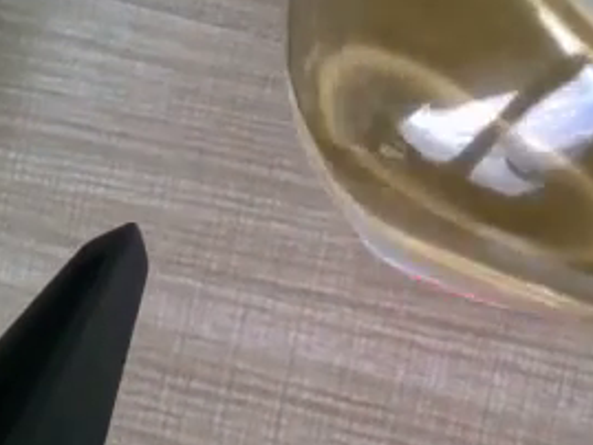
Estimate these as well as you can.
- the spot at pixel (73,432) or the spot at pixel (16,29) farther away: spot at pixel (16,29)
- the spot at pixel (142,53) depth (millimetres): 214
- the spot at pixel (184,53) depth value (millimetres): 213
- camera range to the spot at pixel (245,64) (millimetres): 210
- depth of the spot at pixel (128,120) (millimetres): 212
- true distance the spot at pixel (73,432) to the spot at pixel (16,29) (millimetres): 160
